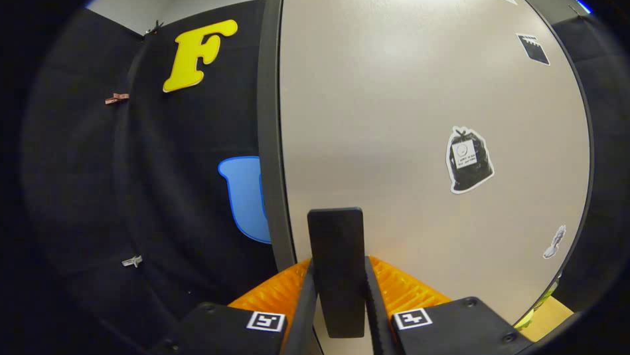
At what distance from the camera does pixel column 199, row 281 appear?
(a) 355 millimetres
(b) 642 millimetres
b

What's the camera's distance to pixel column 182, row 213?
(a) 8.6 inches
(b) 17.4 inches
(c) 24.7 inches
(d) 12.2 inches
c

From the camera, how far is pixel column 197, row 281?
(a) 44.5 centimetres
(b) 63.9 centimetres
b

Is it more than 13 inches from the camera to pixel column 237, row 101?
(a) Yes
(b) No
a

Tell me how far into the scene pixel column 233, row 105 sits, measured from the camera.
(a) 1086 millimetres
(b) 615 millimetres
b

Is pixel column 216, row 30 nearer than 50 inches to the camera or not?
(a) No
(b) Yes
b

